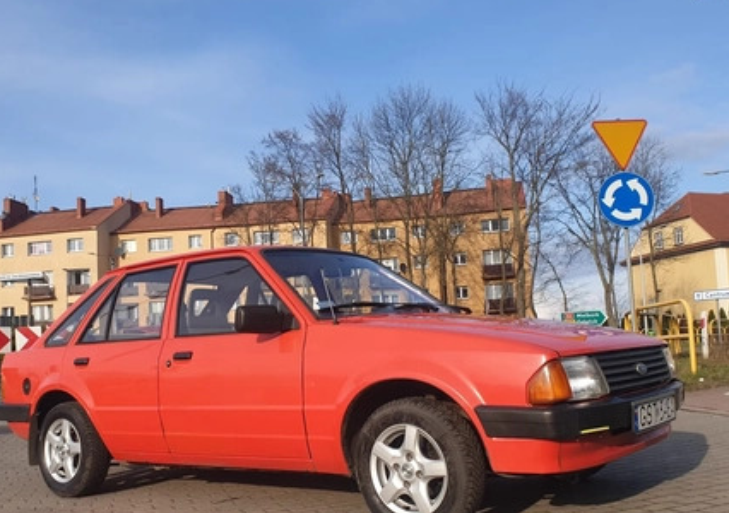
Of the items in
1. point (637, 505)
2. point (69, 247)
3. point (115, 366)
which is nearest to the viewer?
point (637, 505)

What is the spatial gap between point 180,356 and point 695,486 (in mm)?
3523

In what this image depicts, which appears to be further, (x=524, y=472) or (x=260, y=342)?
(x=260, y=342)

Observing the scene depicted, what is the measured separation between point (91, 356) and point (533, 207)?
44.6m

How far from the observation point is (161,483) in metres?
6.90

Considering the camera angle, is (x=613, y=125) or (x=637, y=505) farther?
(x=613, y=125)

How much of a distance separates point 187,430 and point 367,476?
1.49 m

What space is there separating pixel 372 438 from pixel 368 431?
0.14 ft

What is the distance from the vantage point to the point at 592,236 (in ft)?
162

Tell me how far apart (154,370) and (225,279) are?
793 mm

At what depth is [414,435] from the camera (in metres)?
4.53

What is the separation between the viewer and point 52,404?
6700mm

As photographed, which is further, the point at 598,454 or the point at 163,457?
the point at 163,457

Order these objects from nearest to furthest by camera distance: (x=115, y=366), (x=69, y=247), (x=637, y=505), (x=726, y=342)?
(x=637, y=505) < (x=115, y=366) < (x=726, y=342) < (x=69, y=247)

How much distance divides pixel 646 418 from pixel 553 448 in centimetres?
78

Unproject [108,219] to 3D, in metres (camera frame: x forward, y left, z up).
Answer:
(77.48, 23.67, 3.40)

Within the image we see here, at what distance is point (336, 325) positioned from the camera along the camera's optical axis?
500 centimetres

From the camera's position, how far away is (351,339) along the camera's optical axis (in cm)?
485

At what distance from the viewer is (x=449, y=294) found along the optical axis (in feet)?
191

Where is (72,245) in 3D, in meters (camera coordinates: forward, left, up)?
(76.33, 26.62, 1.01)

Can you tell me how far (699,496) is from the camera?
17.4 feet

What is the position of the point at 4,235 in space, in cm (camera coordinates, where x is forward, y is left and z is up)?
(7708, 3326, 197)

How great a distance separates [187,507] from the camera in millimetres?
5813
